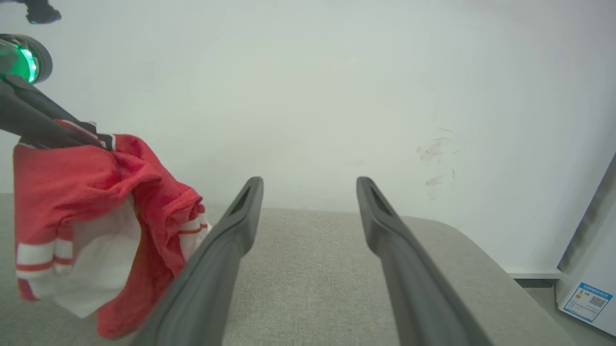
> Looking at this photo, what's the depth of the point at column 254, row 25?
0.532 meters
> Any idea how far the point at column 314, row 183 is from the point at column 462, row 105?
0.433 meters
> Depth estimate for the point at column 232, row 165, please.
0.641 meters
